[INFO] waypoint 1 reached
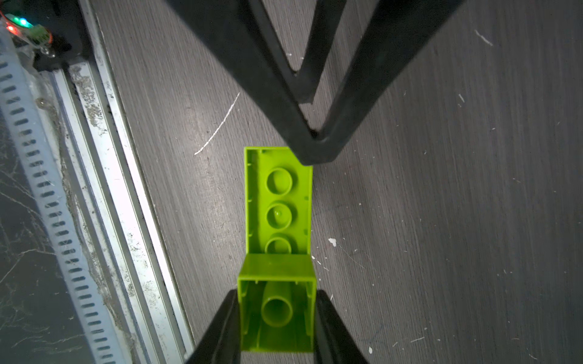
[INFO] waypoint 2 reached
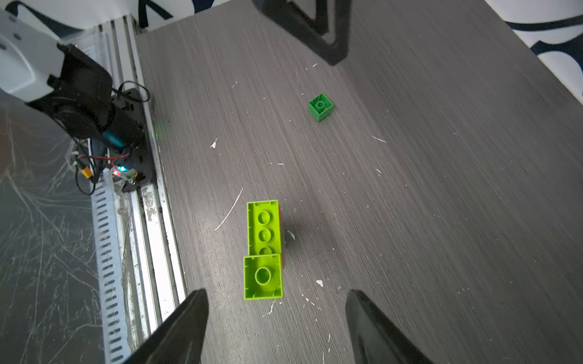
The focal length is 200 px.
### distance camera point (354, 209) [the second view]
approx. 32 cm

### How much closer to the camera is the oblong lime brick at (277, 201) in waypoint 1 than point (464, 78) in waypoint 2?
27 cm

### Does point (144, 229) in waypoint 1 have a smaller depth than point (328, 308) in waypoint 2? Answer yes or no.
yes

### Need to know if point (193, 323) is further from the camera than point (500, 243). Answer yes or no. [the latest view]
no

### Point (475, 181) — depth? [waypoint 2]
approx. 32 cm

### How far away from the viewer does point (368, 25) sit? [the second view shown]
approx. 42 cm

